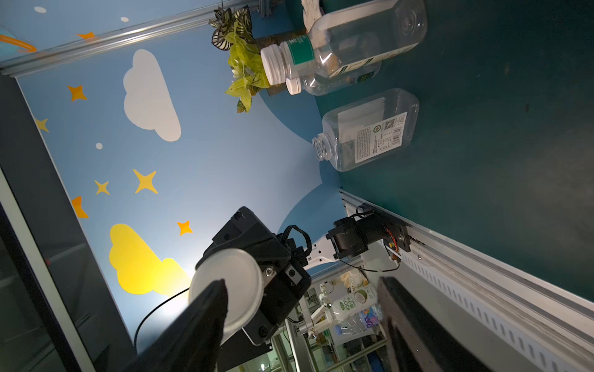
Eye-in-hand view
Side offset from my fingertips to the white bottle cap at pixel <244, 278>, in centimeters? For the white bottle cap at pixel <244, 278>: 3.7 cm to the left.
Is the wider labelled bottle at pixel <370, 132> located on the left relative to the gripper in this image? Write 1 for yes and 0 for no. 0
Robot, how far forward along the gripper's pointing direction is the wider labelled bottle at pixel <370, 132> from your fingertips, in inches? Estimated 9.6 in.
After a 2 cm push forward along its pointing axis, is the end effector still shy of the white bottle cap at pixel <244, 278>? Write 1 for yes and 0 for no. 1
